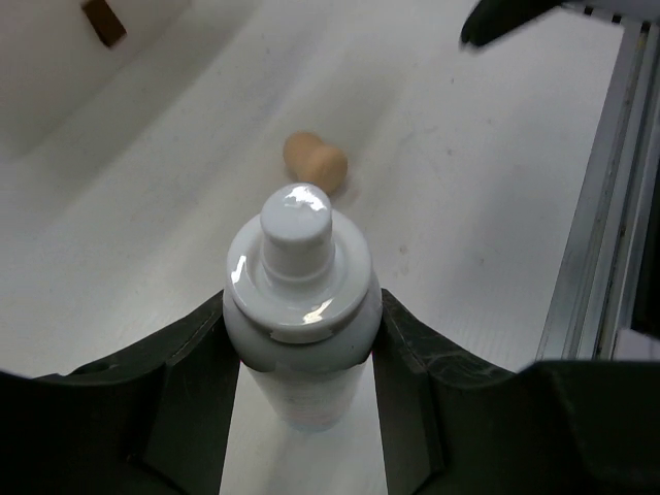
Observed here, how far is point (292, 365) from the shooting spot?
0.352 feet

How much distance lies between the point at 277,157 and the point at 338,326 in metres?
0.25

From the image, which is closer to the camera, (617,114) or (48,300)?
(48,300)

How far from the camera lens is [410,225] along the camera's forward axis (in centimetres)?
30.2

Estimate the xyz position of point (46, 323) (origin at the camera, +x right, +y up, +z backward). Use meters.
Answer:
(-0.183, -0.048, -0.267)

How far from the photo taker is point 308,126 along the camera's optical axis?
0.34 meters

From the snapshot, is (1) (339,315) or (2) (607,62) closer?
(1) (339,315)

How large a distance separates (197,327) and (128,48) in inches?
14.54

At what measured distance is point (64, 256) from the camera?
0.945 ft

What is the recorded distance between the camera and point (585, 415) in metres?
0.04

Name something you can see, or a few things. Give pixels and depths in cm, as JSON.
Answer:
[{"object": "metal rail", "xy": [593, 238], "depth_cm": 30.0}, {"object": "small white bottle", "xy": [299, 299], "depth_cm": 10.0}]

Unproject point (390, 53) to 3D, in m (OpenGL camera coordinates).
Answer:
(0.065, 0.189, -0.383)

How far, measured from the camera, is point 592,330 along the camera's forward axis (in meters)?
0.27

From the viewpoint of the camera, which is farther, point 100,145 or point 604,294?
point 100,145

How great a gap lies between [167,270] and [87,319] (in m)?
0.06

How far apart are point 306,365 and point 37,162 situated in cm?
34.7

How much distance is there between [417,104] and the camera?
35.4cm

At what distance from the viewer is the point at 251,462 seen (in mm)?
67
